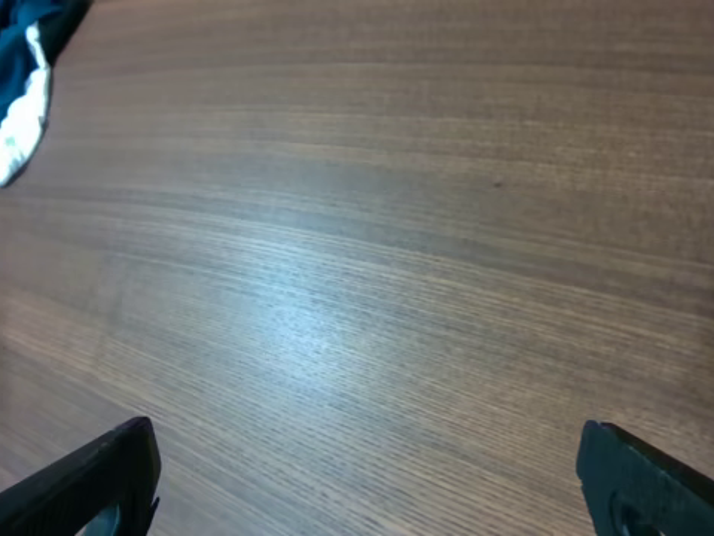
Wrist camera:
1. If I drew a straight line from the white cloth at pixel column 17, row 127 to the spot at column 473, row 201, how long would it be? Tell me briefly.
About 0.516 m, straight-line.
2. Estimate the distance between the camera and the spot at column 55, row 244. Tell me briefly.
0.449 m.
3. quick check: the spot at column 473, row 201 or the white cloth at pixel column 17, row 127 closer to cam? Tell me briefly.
The spot at column 473, row 201.
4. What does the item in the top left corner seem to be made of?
Fabric
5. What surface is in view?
It is a brown surface with a streaky wood grain.
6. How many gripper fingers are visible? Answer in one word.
Two
